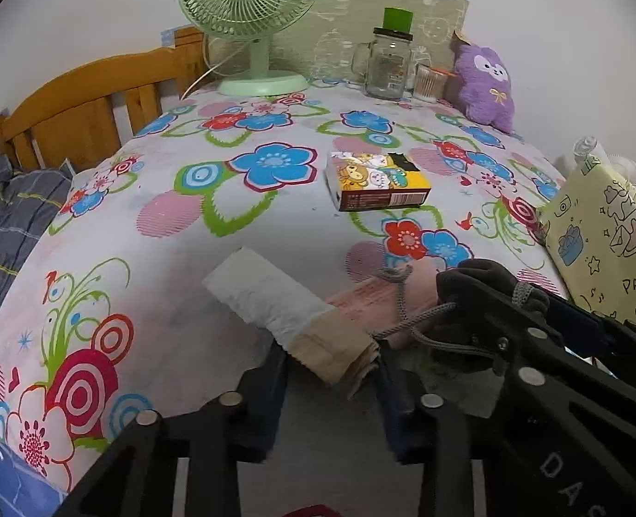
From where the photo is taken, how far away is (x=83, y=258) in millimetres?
159

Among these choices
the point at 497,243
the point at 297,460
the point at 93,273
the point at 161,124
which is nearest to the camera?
the point at 297,460

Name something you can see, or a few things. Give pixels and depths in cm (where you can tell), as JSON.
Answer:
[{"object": "yellow cartoon box", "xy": [378, 181], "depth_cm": 19.9}, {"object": "purple plush", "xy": [485, 83], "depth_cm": 42.3}, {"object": "green fan", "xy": [251, 19]}, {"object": "glass jar", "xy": [387, 65]}, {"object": "rolled cloth", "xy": [270, 295], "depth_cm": 11.8}, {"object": "flowered tablecloth", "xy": [163, 328], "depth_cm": 13.2}]

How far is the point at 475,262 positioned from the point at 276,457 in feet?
0.416

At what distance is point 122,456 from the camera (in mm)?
46

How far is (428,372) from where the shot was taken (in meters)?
0.126

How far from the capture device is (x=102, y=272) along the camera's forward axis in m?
0.152

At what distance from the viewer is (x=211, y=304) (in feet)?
0.478

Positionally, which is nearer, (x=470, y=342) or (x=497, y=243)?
(x=470, y=342)

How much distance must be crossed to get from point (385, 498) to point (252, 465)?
0.187ft

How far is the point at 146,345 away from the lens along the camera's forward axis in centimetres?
12.4

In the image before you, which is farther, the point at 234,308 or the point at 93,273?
the point at 93,273

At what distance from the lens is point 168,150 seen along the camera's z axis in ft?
0.883

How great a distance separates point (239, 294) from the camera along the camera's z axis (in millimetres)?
121

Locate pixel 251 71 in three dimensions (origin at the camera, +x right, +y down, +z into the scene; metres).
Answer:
(-0.128, -0.351, 0.439)

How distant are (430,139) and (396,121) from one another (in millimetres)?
68

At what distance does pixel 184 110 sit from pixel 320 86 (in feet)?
0.880

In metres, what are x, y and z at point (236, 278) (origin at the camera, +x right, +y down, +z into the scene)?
(-0.037, 0.009, 0.126)
